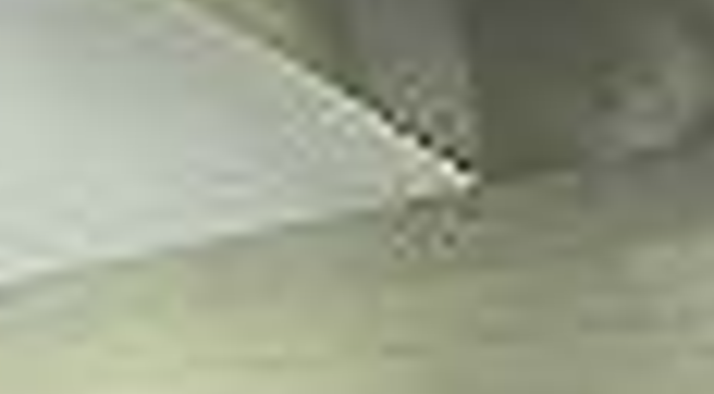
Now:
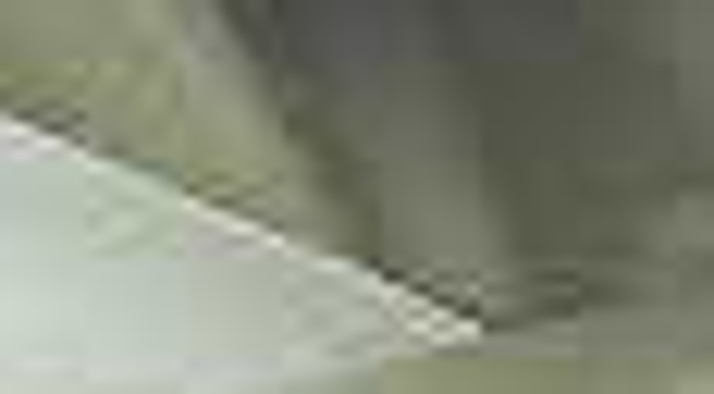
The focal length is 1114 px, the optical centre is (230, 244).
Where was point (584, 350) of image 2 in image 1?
[566, 214]
